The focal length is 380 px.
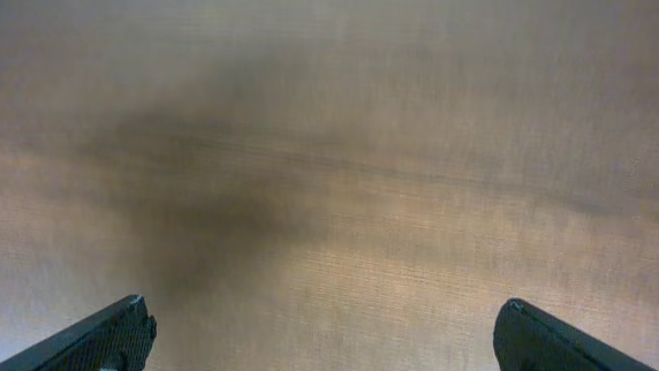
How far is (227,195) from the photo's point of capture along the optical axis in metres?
0.33

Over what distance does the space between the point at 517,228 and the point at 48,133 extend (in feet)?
1.52

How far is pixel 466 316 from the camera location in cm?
27.0

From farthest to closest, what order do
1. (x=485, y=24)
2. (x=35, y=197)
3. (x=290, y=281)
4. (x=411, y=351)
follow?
(x=485, y=24), (x=35, y=197), (x=290, y=281), (x=411, y=351)

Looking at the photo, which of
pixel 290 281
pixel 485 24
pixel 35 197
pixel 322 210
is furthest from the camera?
pixel 485 24

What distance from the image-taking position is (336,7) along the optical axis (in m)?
0.43

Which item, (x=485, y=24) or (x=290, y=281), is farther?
(x=485, y=24)

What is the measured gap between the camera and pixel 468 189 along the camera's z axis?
0.31 meters

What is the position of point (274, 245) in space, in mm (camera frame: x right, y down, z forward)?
(-45, 50, 307)

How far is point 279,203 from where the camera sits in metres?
0.32

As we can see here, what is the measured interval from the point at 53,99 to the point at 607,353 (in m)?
0.51

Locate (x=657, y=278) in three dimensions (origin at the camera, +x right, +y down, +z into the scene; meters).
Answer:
(0.233, 0.066, 0.268)

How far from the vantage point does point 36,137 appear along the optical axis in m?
0.39

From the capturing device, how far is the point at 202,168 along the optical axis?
0.35 meters

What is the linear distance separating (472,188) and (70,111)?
418 mm

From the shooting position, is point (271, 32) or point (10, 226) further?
point (271, 32)

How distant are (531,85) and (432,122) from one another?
103 millimetres

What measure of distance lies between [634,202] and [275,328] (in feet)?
0.96

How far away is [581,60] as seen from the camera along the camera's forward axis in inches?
14.23

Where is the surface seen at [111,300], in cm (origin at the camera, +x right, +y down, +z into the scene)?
(-17.7, 9.3, 30.0)

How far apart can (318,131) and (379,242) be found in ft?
0.40

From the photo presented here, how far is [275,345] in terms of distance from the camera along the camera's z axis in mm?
273

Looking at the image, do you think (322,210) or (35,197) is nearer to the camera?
(322,210)
